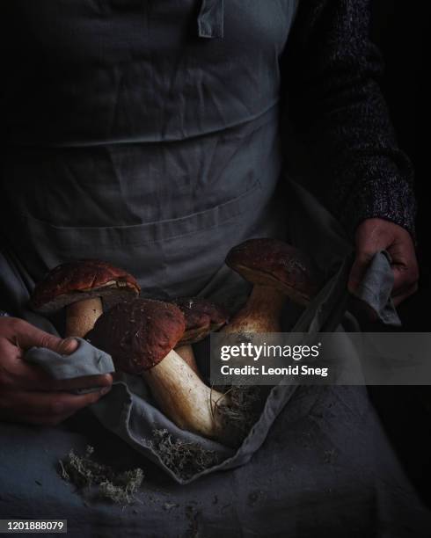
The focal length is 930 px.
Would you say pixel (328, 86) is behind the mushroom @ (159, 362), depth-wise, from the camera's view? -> Yes.
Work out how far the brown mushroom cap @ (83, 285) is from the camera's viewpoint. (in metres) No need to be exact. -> About 1.20 metres.
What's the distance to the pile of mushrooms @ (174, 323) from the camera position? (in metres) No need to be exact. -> About 1.18 metres.
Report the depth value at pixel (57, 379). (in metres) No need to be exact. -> About 1.14 metres.
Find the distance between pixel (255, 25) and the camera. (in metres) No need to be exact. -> About 1.25 metres.
